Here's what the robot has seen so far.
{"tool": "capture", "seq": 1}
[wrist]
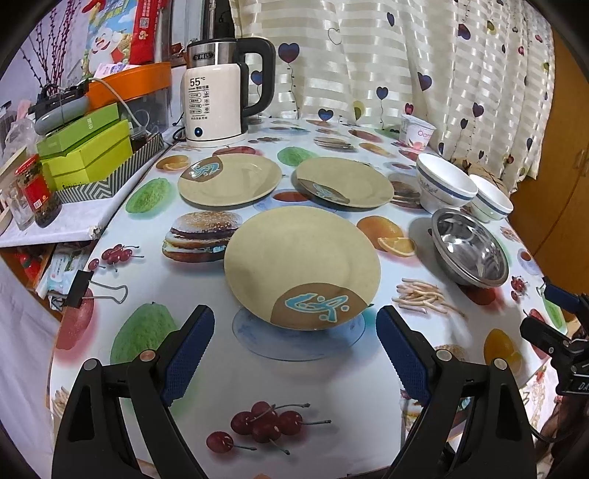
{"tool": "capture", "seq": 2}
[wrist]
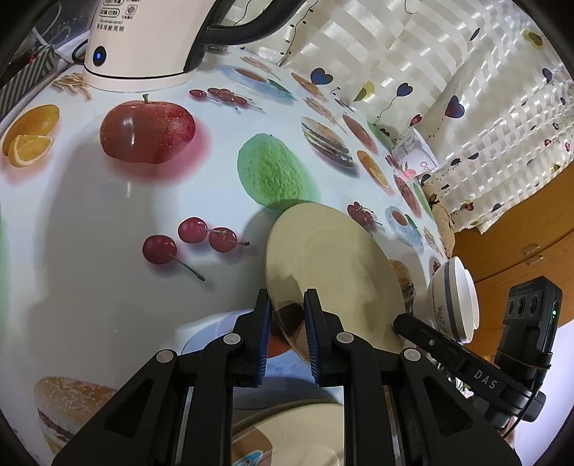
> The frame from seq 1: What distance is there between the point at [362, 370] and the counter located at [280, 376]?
approx. 6.4 cm
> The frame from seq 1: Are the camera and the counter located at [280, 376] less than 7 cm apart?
nope
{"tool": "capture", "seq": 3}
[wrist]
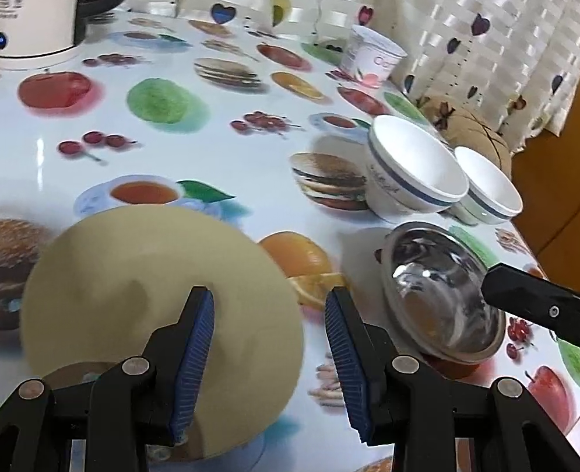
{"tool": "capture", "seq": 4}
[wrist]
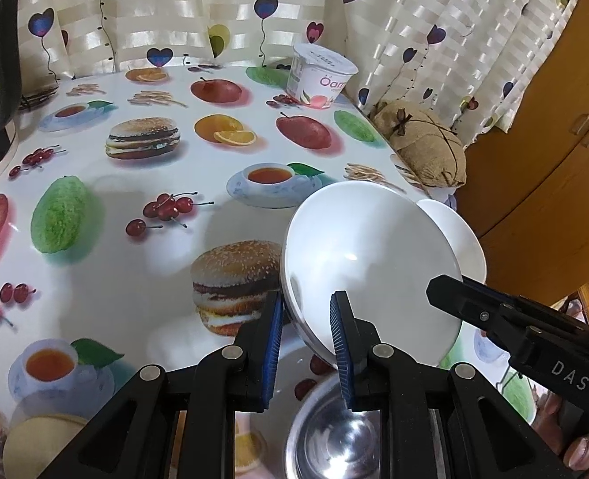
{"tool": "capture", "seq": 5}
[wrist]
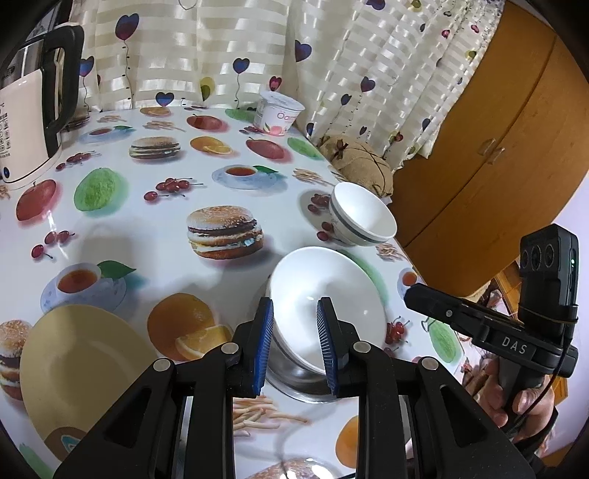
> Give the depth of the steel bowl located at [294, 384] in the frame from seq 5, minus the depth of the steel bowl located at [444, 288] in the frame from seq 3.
-12.0 cm
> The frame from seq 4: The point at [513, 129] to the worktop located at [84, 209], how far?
approx. 112.0 cm
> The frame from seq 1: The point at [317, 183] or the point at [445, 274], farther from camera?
the point at [317, 183]
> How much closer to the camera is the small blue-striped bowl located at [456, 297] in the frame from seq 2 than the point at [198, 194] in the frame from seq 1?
10.3 cm
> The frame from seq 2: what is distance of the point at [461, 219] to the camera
approx. 79.2 cm
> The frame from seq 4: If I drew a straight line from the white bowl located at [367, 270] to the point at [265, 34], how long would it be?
approx. 46.2 cm
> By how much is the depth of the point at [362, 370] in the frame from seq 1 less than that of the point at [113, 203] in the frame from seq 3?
8.4 cm
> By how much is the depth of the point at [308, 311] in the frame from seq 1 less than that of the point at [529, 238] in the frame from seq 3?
83.4 cm
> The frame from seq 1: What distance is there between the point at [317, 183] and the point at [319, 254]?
approx. 13.1 cm
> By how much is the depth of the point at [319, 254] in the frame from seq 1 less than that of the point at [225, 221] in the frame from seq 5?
4.6 cm
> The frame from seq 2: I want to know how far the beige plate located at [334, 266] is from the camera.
approx. 17.6 cm
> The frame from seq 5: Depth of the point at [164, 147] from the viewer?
approx. 31.5 cm
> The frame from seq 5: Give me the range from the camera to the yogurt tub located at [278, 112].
approx. 43.7 cm
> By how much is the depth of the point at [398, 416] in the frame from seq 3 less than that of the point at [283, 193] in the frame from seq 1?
23.7 cm
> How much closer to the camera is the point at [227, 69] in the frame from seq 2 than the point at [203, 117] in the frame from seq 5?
20.3 cm
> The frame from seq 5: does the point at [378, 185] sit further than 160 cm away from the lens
nope
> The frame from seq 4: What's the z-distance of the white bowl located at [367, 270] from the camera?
approx. 17.7 cm
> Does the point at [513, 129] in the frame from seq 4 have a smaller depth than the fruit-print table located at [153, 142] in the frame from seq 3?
nope
